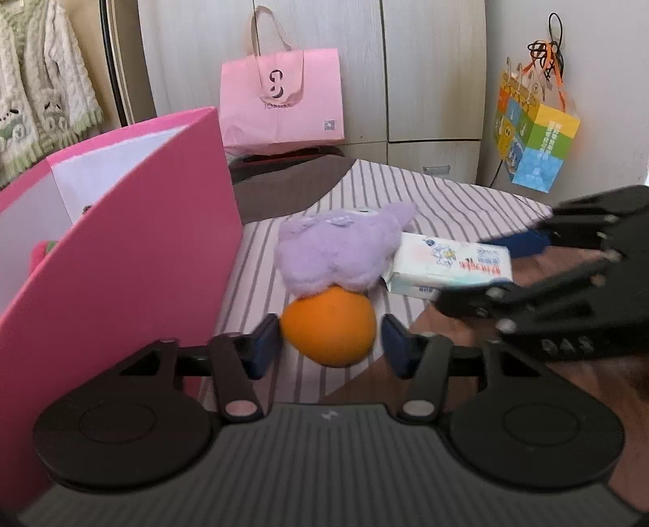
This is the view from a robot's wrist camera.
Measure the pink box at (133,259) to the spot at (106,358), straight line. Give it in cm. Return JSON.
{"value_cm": 3.9}

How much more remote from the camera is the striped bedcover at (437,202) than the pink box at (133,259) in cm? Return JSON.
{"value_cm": 19.9}

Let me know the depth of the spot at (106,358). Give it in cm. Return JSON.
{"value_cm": 7.3}

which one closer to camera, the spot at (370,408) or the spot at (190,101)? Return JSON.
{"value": "spot at (370,408)"}

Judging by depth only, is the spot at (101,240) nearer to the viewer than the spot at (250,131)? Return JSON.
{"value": true}

